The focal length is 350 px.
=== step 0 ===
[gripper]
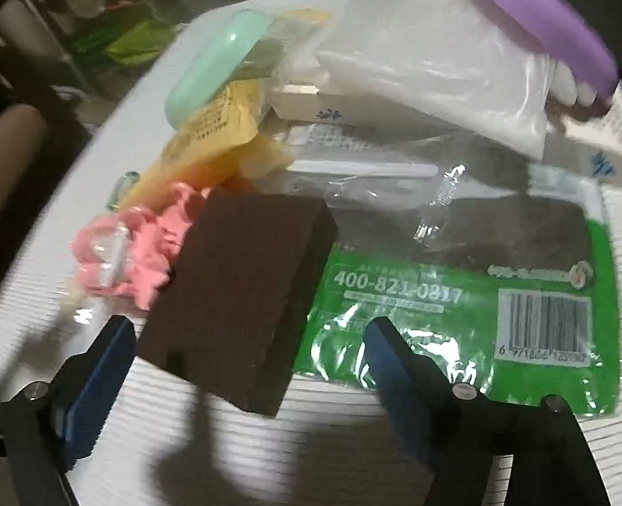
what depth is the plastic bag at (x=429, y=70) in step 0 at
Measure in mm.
155 mm

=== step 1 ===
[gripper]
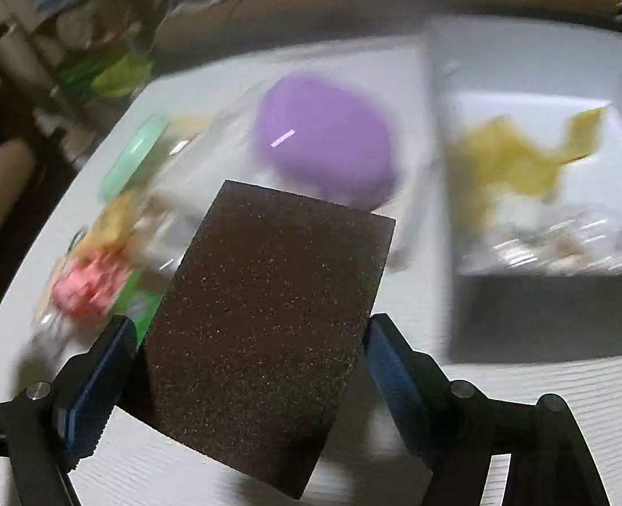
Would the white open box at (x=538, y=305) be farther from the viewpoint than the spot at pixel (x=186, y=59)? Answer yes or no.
no

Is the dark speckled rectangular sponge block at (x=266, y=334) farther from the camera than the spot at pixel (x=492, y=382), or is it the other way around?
the spot at pixel (x=492, y=382)

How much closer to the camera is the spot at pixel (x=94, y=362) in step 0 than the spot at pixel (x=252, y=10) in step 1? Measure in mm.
768 mm

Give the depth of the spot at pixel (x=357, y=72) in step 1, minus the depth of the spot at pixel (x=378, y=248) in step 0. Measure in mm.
279 mm

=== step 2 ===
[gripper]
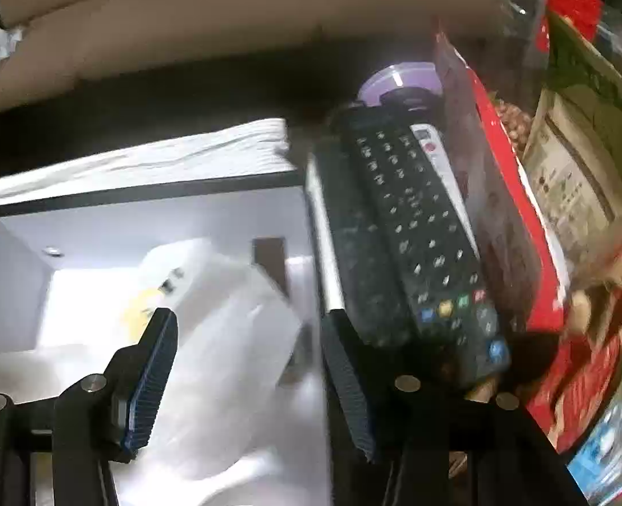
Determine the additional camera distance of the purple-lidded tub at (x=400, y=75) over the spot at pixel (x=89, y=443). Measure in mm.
234 mm

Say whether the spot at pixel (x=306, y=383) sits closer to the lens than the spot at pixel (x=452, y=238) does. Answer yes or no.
no

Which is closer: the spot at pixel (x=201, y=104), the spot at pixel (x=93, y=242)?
the spot at pixel (x=93, y=242)

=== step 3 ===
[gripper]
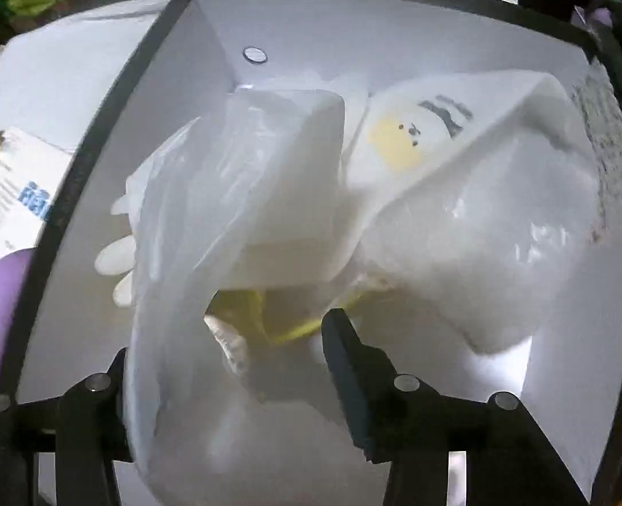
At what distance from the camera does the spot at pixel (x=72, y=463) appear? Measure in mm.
49 mm

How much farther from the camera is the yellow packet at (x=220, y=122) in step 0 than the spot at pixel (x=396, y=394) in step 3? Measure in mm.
83 mm

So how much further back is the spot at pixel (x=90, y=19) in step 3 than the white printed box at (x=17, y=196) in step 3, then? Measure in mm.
97 mm

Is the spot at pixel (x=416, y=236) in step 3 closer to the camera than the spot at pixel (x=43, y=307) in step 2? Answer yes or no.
yes

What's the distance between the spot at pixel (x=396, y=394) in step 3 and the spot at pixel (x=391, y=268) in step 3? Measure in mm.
108 mm

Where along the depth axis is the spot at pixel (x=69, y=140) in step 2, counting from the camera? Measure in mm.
800 mm

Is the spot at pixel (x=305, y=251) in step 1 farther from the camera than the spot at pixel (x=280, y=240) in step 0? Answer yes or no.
no

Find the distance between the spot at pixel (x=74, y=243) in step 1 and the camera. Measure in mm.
385 mm

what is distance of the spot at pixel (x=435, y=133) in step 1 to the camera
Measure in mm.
349 mm

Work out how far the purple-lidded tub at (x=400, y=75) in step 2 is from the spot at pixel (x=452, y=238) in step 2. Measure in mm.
180 mm

